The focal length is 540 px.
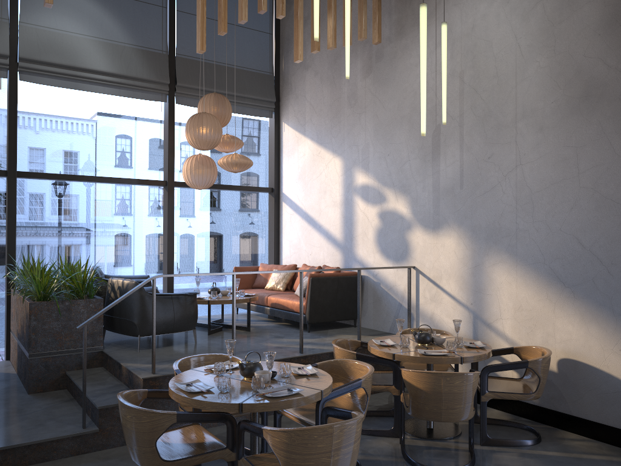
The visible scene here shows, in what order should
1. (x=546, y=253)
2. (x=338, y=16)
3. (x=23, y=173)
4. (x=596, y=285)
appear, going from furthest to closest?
(x=338, y=16)
(x=23, y=173)
(x=546, y=253)
(x=596, y=285)

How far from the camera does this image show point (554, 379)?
492 centimetres

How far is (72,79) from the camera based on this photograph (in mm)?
7250

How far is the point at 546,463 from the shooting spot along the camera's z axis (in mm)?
4106

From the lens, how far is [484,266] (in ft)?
18.3

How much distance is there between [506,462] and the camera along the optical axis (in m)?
4.13

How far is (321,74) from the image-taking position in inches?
317

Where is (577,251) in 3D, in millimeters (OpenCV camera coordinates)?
(2359, 163, 4749)

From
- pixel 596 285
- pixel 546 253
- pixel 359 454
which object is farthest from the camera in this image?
pixel 546 253

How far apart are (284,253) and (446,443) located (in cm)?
487

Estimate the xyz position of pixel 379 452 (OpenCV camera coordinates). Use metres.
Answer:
(0.55, 1.76, 4.30)

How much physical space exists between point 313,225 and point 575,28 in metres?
4.43

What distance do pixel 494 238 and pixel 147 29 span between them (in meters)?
5.71

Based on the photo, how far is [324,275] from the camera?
6.79 metres

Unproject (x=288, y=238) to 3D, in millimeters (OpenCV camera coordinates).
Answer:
(-350, 84, 8751)

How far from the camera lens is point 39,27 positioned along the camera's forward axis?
7.01 meters

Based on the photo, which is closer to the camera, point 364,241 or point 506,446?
point 506,446

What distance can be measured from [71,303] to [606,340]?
498 centimetres

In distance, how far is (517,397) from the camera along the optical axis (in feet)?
14.6

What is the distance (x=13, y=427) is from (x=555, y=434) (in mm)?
4575

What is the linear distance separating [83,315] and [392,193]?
381 cm

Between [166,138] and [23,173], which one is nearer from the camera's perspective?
[23,173]

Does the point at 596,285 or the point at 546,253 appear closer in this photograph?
the point at 596,285
